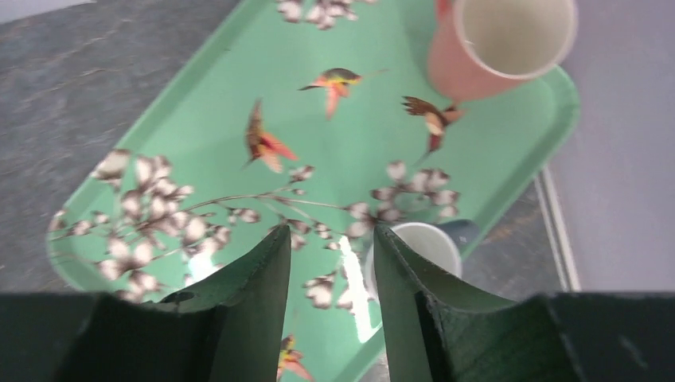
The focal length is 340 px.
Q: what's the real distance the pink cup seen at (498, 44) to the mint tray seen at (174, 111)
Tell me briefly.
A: Somewhere around 29.7 cm.
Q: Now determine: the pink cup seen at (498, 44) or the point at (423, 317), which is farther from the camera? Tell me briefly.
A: That's the pink cup seen at (498, 44).
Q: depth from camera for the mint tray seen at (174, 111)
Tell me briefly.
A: Approximately 32.1 cm.
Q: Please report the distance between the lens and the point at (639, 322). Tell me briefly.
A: Roughly 3.2 cm from the viewpoint.
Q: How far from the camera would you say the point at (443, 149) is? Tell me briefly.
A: It's about 33.2 cm away.
